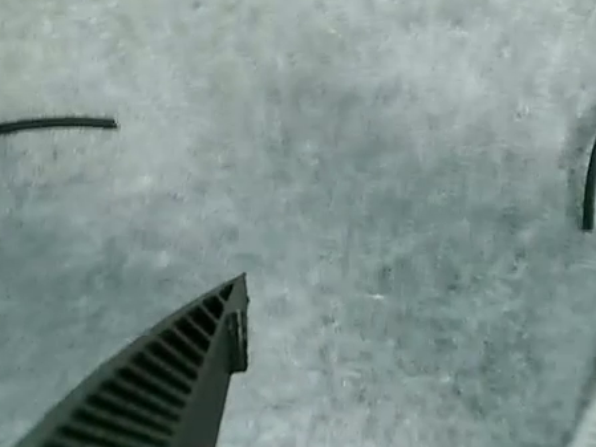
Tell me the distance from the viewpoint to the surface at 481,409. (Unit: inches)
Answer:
Roughly 8.5 inches.
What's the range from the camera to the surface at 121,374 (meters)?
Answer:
The depth is 0.098 meters.
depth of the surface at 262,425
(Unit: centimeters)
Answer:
Roughly 22.2 centimeters from the viewpoint.
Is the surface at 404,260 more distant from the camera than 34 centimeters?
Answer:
no
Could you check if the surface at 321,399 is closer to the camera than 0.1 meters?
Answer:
no
